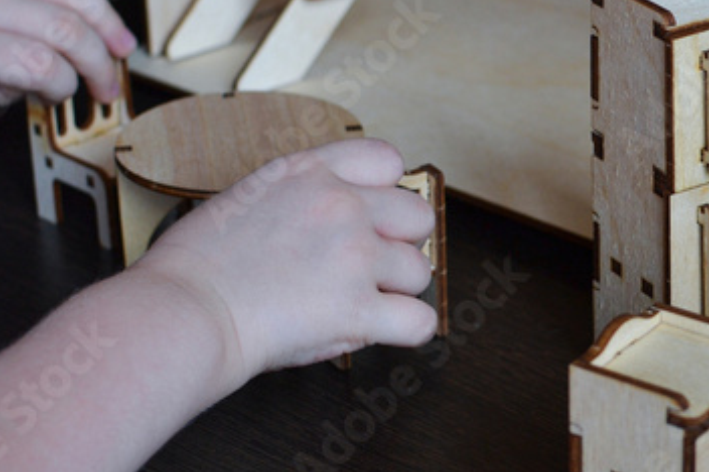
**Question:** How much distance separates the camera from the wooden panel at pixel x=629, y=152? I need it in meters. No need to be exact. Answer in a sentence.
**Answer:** The distance from the camera to the wooden panel at pixel x=629, y=152 is 0.74 meters.

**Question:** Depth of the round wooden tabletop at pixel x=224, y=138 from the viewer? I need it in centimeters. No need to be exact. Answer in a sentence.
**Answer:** The z-distance from the camera to the round wooden tabletop at pixel x=224, y=138 is 84 centimeters.

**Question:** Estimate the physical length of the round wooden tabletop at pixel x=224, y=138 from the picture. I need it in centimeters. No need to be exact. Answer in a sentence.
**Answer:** Physically, the round wooden tabletop at pixel x=224, y=138 is about 9 centimeters in length.

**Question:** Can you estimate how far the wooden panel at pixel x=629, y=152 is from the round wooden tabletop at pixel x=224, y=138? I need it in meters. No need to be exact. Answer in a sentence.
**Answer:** The distance separating the round wooden tabletop at pixel x=224, y=138 and the wooden panel at pixel x=629, y=152 is roughly 0.17 meters.

